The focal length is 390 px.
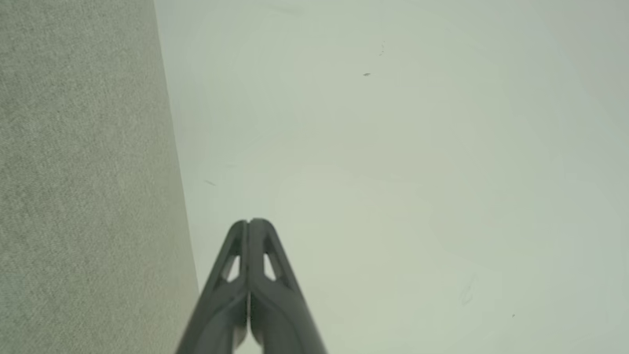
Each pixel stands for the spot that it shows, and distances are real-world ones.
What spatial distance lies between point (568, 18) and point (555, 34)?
16 millimetres

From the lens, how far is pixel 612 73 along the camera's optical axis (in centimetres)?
44.1

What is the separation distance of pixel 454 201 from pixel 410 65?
0.479ft

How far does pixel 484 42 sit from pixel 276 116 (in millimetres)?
208

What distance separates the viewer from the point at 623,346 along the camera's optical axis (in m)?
0.525

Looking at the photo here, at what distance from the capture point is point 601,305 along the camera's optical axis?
1.618 feet

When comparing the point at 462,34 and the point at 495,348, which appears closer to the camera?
the point at 462,34

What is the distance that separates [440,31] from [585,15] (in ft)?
0.430

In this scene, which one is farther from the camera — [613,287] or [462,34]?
[613,287]

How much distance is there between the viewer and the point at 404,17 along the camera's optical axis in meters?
0.407

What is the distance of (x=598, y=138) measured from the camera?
17.40 inches

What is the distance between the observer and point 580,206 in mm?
448

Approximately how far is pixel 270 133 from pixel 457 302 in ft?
0.959

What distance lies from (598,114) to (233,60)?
0.374 m

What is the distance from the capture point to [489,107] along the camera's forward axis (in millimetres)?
417

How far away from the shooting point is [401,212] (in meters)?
0.438

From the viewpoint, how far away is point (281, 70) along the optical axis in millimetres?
408

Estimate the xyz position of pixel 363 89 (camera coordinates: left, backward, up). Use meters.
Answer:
(-0.047, -0.411, 0.086)

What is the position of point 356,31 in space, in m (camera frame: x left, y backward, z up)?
(-0.039, -0.407, 0.141)

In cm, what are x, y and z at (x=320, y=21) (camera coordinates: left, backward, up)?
(-0.5, -40.7, 15.3)
